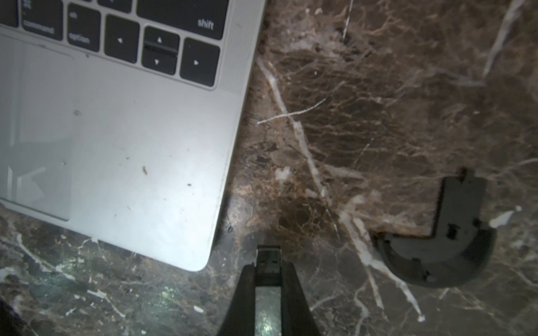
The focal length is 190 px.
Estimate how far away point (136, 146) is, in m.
0.098
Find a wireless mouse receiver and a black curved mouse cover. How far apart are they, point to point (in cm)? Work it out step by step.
Wireless mouse receiver: pixel (269, 257), depth ≈ 9.5 cm
Black curved mouse cover: pixel (442, 247), depth ≈ 9.9 cm
Offset across the image ≈ 9.2 cm
Depth offset = 9.9 − 9.5 = 0.4 cm
Total distance = √(offset across the image² + depth offset²) = √(9.2² + 0.4²) = 9.2 cm
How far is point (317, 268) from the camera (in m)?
0.112
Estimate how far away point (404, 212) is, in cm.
10.0
